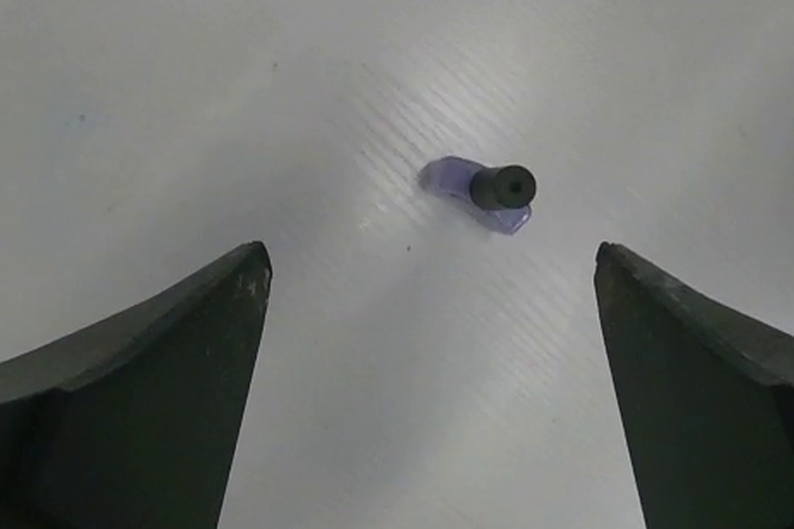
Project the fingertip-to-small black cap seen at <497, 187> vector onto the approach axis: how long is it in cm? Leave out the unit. 5.9
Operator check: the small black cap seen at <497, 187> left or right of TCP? right
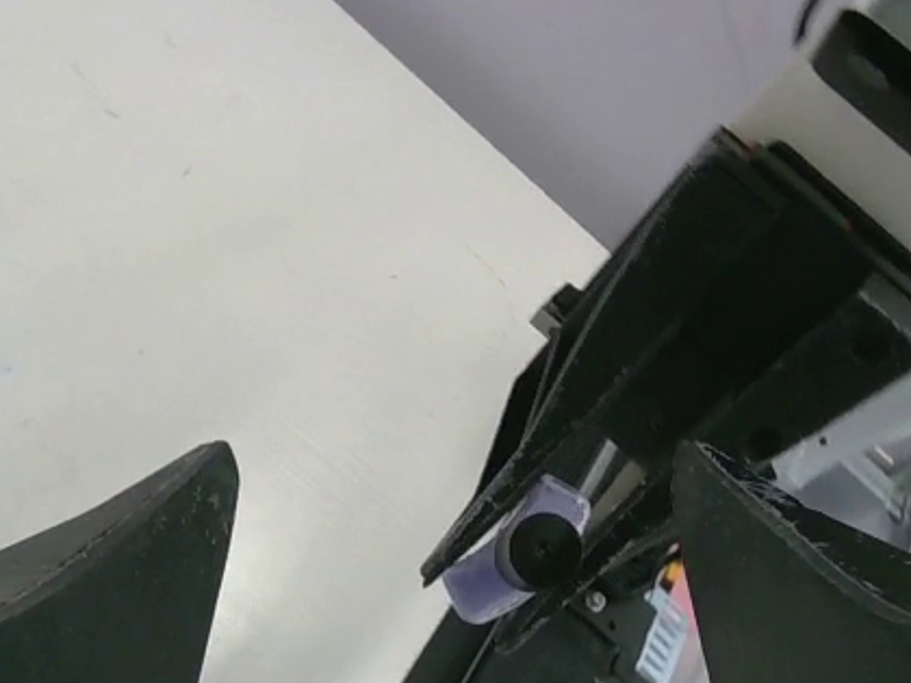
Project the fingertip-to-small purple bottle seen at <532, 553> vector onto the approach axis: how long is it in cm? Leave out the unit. 0.7
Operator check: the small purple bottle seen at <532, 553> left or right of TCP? right
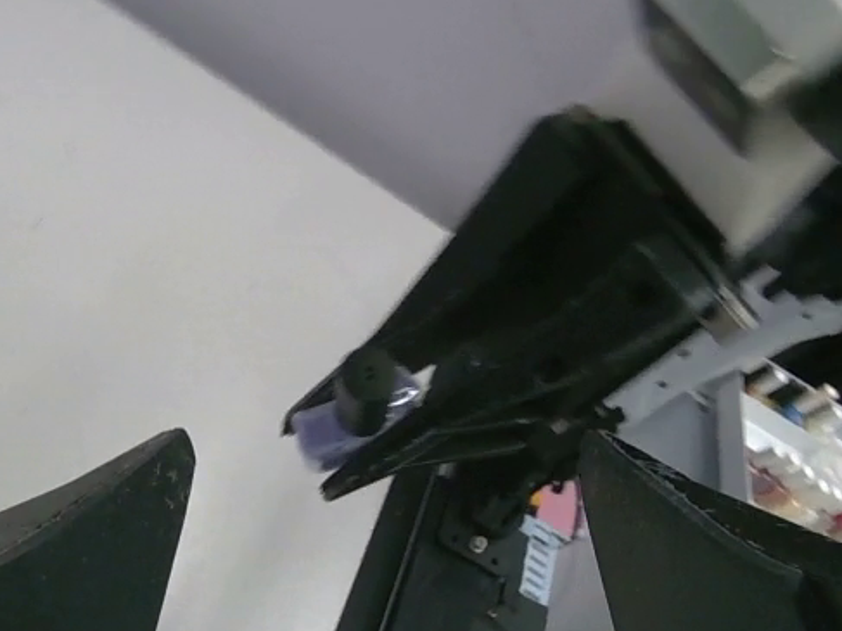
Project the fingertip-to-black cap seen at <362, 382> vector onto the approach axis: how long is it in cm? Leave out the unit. 3.6
